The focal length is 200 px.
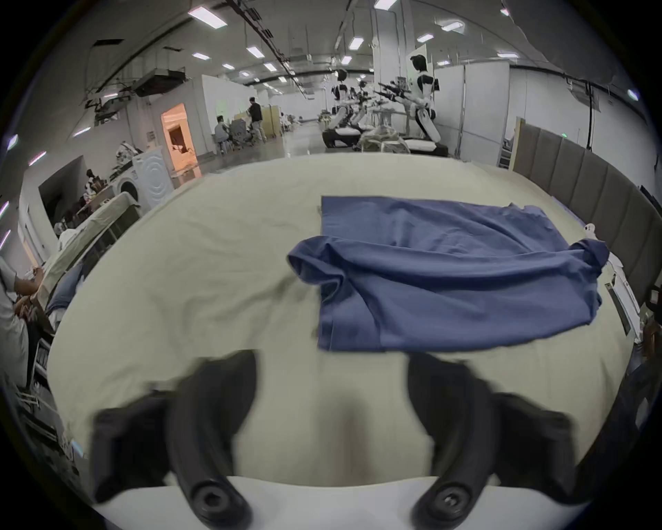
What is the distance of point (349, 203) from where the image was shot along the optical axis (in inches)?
14.08

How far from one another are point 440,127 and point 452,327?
4.352 m

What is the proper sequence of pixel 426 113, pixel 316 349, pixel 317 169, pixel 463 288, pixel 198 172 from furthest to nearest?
pixel 198 172
pixel 426 113
pixel 317 169
pixel 463 288
pixel 316 349

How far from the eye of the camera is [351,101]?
2.682 meters

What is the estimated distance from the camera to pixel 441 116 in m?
2.659

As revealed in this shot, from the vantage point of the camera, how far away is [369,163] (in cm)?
65.1

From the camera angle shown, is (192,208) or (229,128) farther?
(229,128)

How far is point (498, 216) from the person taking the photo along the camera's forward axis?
0.320 metres

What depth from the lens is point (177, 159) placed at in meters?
4.984

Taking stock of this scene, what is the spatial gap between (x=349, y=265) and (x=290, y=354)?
0.392ft

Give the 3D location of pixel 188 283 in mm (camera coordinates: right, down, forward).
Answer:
(-211, 25, 241)

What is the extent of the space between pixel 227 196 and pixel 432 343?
595 millimetres

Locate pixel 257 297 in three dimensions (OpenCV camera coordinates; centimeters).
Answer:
(-8.6, 3.7, 21.6)

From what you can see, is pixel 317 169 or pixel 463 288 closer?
pixel 463 288

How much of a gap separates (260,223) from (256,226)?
11 mm

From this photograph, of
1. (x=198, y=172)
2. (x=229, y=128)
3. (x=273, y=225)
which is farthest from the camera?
(x=229, y=128)

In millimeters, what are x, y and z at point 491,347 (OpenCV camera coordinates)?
(164, 84, 145)

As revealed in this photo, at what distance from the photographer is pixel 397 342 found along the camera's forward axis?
0.163 metres

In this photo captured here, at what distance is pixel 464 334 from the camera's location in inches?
6.25

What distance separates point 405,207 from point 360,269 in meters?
0.187

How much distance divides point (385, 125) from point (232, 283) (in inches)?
61.53

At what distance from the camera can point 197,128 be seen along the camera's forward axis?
4536 mm

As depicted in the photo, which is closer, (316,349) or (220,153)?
(316,349)
